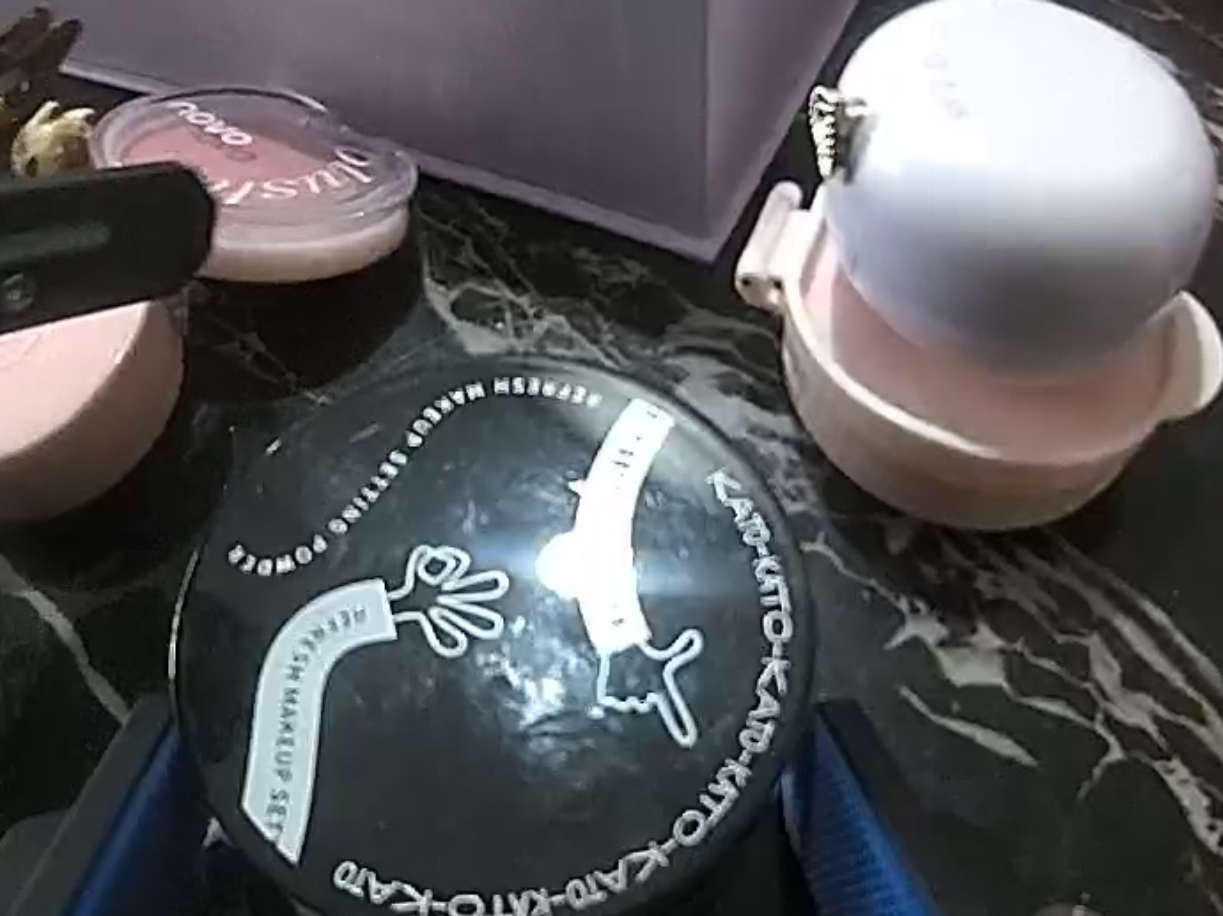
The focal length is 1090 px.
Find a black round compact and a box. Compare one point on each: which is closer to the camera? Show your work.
Black round compact: pixel (490, 644), depth: about 10.7 cm
Box: pixel (589, 4), depth: about 14.4 cm
Compare the depths: 10.7 < 14.4
Answer: black round compact
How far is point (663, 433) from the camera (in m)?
0.118
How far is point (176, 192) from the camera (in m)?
0.137
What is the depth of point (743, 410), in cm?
15.8
